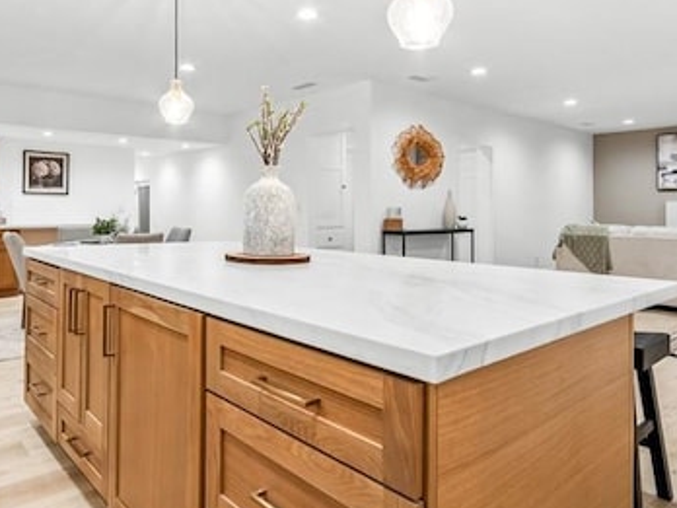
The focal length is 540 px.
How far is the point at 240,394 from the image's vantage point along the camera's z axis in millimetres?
1089

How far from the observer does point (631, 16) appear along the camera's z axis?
12.5 feet

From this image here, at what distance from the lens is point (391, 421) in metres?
0.81

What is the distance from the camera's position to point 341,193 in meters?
7.58

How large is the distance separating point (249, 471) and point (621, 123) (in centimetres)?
927

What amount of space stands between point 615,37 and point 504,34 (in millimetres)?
915

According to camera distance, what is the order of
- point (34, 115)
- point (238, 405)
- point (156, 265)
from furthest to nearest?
point (34, 115)
point (156, 265)
point (238, 405)

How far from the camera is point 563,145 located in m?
9.07

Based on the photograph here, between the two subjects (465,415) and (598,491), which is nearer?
(465,415)

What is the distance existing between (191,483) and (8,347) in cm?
341

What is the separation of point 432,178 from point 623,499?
514 centimetres

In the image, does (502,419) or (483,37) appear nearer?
(502,419)

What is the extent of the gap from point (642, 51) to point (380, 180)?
2.56 meters

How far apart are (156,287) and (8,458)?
4.93ft

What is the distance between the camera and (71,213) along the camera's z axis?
7486mm

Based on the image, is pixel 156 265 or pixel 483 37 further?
pixel 483 37

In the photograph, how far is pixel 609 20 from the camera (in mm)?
3888

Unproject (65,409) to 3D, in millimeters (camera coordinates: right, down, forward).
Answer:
(-1039, 582, 1998)

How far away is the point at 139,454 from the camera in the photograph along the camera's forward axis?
1.49 metres

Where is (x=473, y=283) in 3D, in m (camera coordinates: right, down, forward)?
(0.35, 0.07, 1.47)

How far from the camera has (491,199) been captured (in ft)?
24.5

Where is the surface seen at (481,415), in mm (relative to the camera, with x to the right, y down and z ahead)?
(216, 245, 883)

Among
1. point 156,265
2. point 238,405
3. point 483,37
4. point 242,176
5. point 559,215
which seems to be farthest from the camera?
point 559,215
